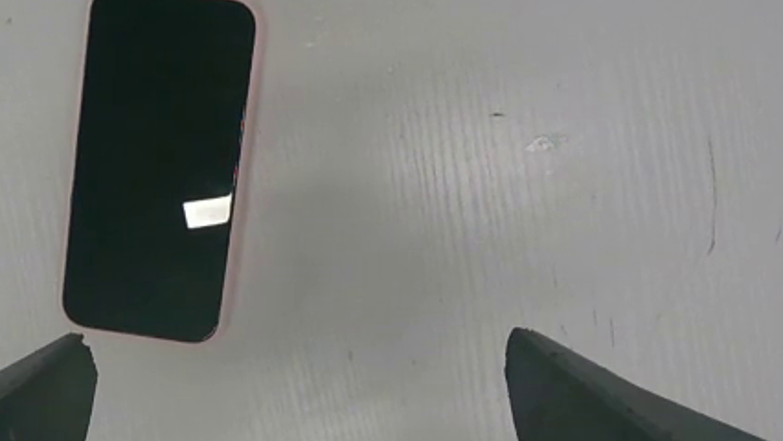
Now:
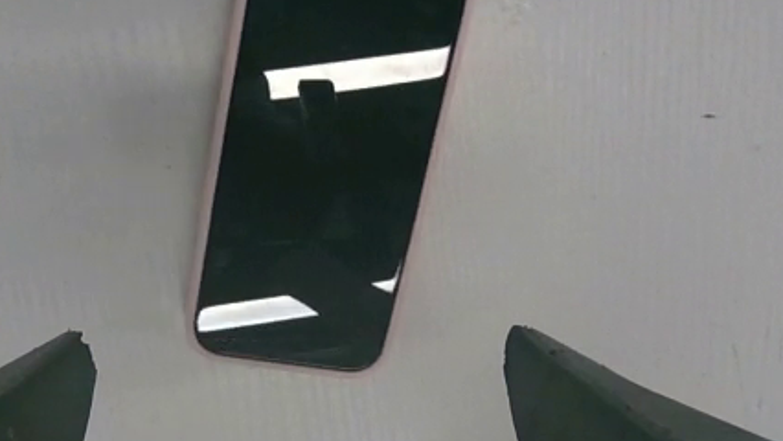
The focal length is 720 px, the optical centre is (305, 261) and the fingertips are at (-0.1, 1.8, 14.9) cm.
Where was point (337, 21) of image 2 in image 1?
[156, 58]
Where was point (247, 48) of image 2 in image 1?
[90, 83]
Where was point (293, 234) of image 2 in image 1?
[136, 227]
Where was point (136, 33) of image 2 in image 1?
[20, 79]
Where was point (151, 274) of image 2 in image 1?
[38, 261]
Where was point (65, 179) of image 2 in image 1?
out of view
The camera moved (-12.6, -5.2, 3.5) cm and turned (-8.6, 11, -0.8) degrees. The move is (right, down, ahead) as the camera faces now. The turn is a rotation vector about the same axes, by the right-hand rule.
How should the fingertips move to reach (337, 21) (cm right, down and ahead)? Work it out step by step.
Same point in image 1: (156, 58)
Lens distortion: small
Corrected for the turn = (156, 58) rotated by (8.6, -11, 0.8) degrees = (-6, -86)
Parallax in x = -6 − 337 = -343 px
Pixels from centre = -6 − 305 = -311 px
Depth = (focal length × move right − pixels from centre × move ahead) ÷ parallax = (720 × (-12.6) − (-311) × 3.5) ÷ (-343) = (-9072 − (-1088.5)) ÷ (-343) = -7983.5 ÷ (-343) = 23.3 cm
Right of the camera = (x − centre x) × depth ÷ focal length = (337 − 305) × 23.3 ÷ 720 = 1.0 cm
Down from the camera = (y − centre y) × depth ÷ focal length = (21 − 261) × 23.3 ÷ 720 = -7.8 cm
From the fingertips = (right, down, depth) − fingertips = (1.0, -7.8, 23.3) − (-0.1, 1.8, 14.9) = (1.1, -9.6, 8.4) cm
Between the fingers? no
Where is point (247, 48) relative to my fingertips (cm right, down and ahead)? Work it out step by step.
Same point in image 1: (90, 83)
Lens distortion: small
Corrected for the turn = (90, 83) rotated by (8.6, -11, 0.8) degrees = (-85, -63)
Parallax in x = -85 − 247 = -332 px
Pixels from centre = -85 − 305 = -390 px
Depth = (focal length × move right − pixels from centre × move ahead) ÷ parallax = (720 × (-12.6) − (-390) × 3.5) ÷ (-332) = (-9072 − (-1365)) ÷ (-332) = -7707 ÷ (-332) = 23.2 cm
Right of the camera = (x − centre x) × depth ÷ focal length = (247 − 305) × 23.2 ÷ 720 = -1.9 cm
Down from the camera = (y − centre y) × depth ÷ focal length = (48 − 261) × 23.2 ÷ 720 = -6.9 cm
From the fingertips = (right, down, depth) − fingertips = (-1.9, -6.9, 23.2) − (-0.1, 1.8, 14.9) = (-1.8, -8.7, 8.3) cm
Between the fingers? no
